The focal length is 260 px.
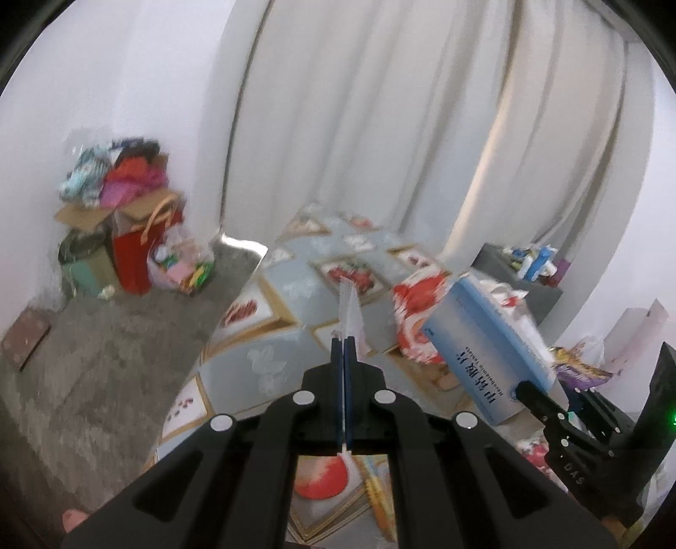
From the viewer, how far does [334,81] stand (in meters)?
0.89

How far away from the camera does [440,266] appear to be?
0.60 m

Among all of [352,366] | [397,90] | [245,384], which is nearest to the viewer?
[352,366]

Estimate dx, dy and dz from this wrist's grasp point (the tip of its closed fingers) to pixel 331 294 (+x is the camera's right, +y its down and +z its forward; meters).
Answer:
(-0.009, -0.016, 0.266)

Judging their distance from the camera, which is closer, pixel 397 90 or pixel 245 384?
pixel 245 384

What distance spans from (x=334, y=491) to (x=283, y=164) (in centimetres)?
122.3

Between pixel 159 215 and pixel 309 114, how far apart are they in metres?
0.76

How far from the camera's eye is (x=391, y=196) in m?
1.16

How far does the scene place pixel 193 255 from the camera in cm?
97.6

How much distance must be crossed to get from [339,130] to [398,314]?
38.89 inches

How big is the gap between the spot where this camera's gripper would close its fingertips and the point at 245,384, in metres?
0.15

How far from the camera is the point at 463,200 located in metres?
1.06

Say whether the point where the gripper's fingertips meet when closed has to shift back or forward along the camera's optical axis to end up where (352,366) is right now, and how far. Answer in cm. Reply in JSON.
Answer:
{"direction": "back", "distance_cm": 3.4}

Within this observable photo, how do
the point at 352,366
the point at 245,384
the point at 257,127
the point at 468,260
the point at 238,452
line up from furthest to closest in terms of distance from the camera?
the point at 468,260
the point at 257,127
the point at 245,384
the point at 352,366
the point at 238,452

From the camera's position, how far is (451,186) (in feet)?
3.44

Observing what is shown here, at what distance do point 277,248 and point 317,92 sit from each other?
0.90 m

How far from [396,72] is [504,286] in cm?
103.4

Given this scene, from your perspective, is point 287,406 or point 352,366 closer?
point 287,406

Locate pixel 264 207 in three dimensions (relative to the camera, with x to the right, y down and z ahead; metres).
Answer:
(-0.372, -0.381, 1.233)

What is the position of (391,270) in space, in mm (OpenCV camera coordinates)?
(108, -25, 516)

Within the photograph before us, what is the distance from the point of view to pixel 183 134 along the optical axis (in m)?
0.80

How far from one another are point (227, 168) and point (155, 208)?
50.3cm

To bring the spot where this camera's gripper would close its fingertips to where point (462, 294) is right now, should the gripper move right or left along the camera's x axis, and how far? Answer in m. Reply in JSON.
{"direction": "right", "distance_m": 0.108}

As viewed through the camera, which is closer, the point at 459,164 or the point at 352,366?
the point at 352,366

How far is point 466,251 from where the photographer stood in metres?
1.17

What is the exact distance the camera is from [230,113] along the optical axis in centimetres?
94.0

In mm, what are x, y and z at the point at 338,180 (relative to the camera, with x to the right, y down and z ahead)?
(3, -482, 1146)
